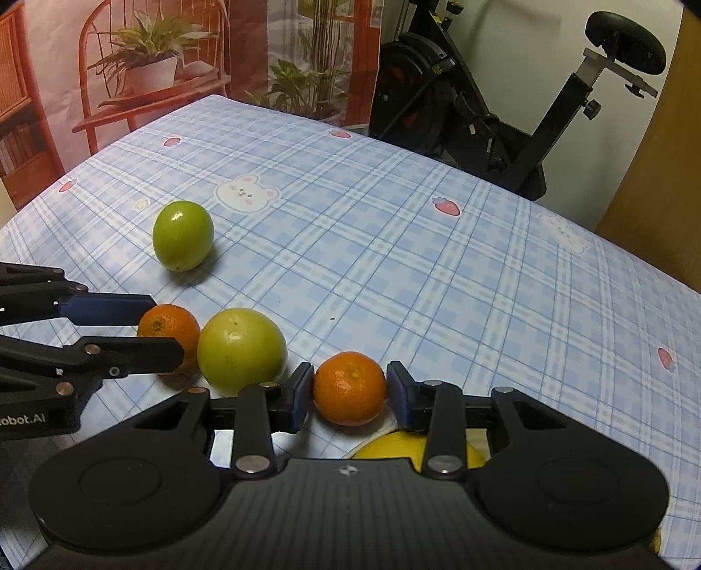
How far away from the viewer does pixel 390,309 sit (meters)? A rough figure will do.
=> 0.20 meters
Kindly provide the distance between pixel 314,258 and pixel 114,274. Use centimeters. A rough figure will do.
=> 16 centimeters
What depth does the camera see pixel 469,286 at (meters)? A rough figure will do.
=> 0.22 meters
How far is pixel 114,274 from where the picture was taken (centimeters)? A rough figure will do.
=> 21 centimeters
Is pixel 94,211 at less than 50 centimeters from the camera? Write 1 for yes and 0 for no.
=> 1
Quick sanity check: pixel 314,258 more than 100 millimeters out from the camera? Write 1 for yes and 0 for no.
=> 1
